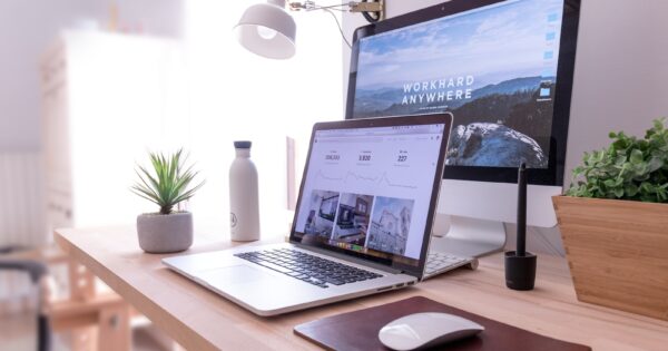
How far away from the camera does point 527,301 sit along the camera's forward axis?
0.56 meters

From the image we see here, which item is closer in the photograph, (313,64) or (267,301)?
(267,301)

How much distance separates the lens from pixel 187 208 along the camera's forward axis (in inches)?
40.2

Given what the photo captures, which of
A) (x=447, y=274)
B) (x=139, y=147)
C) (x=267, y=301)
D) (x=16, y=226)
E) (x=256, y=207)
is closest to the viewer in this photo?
(x=267, y=301)

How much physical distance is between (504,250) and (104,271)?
68cm

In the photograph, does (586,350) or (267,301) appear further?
(267,301)

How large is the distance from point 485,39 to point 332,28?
2.71 feet

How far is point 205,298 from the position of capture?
58 cm

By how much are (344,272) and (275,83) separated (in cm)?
145

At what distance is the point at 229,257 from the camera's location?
30.0 inches

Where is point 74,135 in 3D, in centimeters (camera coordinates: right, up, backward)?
(-113, 17, -209)

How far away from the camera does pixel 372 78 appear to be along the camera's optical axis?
97cm

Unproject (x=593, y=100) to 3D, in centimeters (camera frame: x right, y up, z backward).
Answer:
(44, 13, -82)

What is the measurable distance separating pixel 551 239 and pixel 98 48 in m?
2.01

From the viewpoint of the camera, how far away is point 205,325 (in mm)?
483

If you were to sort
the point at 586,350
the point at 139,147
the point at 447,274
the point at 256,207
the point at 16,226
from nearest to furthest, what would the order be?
the point at 586,350
the point at 447,274
the point at 256,207
the point at 16,226
the point at 139,147

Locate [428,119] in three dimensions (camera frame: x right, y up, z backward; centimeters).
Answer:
(13, 8, -68)

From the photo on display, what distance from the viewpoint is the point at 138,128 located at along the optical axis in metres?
2.32

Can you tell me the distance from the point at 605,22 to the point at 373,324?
0.67 meters

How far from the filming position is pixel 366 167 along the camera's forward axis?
2.47 ft

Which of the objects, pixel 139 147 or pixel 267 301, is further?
pixel 139 147

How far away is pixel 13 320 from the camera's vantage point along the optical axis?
1057mm

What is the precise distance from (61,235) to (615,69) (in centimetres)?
113
